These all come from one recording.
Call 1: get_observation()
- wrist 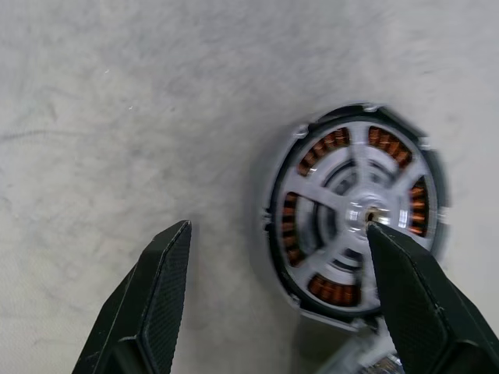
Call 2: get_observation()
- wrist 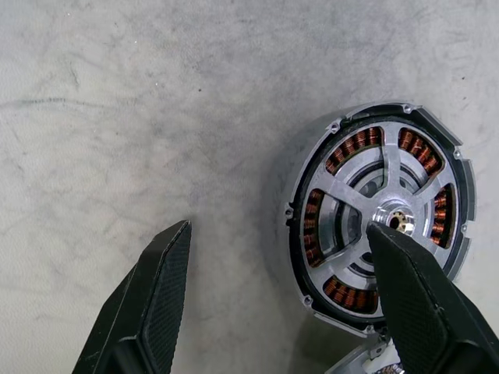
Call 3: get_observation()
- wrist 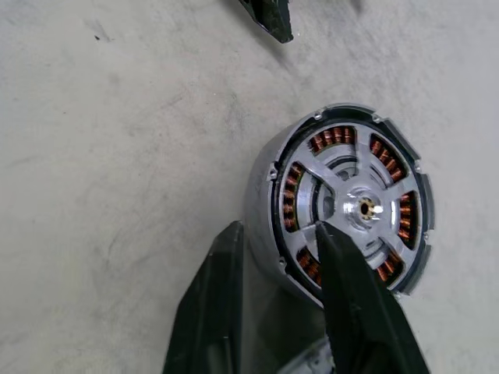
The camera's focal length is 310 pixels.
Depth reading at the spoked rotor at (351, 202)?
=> 11.4 cm
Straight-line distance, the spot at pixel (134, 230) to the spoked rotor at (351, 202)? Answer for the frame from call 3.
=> 7.8 cm
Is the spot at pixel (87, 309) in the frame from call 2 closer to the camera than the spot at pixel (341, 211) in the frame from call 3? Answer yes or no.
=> Yes
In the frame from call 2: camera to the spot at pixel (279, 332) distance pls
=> 11.0 cm
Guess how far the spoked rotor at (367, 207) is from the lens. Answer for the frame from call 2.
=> 10.0 cm
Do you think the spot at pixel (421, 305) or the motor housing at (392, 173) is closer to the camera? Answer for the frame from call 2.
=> The spot at pixel (421, 305)
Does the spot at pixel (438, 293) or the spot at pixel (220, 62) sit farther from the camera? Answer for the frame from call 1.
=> The spot at pixel (220, 62)
